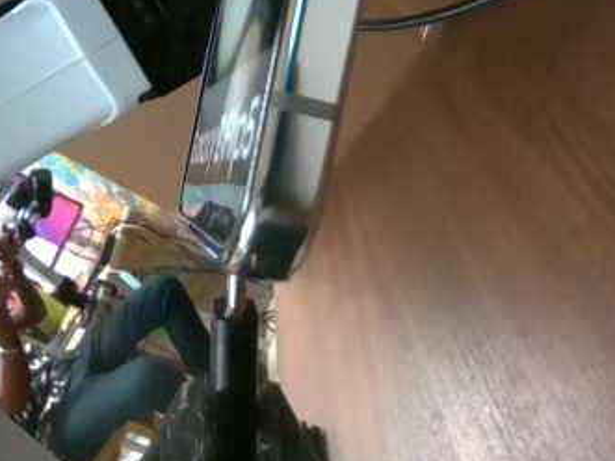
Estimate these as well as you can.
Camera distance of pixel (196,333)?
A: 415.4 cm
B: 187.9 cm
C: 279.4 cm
B

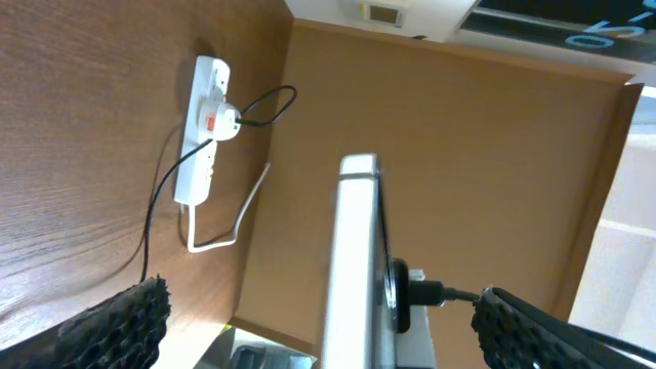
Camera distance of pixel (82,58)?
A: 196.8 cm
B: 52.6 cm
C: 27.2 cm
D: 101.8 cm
C

